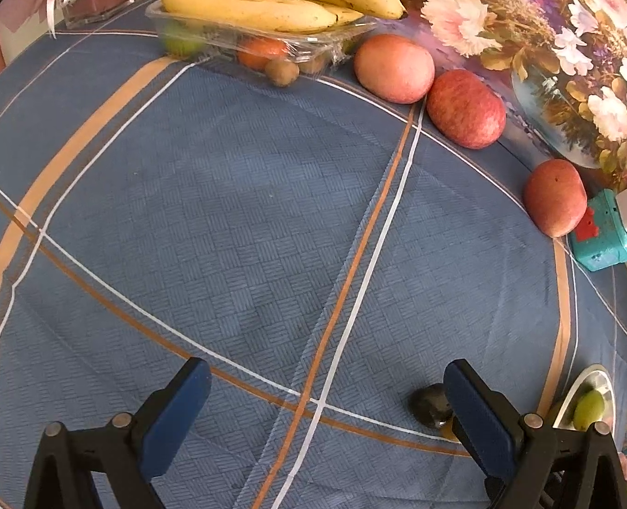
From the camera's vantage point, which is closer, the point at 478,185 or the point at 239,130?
the point at 239,130

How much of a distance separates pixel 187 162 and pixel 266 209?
61 millimetres

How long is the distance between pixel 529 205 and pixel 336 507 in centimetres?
30.5

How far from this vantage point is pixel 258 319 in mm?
139

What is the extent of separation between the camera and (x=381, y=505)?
114mm

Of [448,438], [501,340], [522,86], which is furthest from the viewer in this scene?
[522,86]

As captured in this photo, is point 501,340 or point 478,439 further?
point 501,340

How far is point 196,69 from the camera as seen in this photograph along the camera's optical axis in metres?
0.192

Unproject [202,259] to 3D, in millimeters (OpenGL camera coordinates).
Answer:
(-59, -2, -143)

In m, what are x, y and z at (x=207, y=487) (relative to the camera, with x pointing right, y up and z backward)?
(-0.056, -0.116, -0.100)

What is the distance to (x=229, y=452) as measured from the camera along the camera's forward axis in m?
0.111

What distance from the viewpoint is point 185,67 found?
0.190 metres

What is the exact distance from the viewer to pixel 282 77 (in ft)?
0.621

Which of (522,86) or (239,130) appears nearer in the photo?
(239,130)

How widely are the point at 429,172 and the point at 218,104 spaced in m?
0.168

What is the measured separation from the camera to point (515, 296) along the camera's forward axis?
181mm

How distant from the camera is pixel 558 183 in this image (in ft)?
0.614

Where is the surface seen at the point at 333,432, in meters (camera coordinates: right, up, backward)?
(0.010, -0.093, -0.127)

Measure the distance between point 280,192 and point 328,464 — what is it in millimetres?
157

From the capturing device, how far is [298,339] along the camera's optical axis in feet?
0.462

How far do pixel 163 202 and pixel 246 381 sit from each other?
11.0 cm

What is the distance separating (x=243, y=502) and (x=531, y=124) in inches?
16.45

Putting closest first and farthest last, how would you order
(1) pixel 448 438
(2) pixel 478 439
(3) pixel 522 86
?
(2) pixel 478 439, (1) pixel 448 438, (3) pixel 522 86
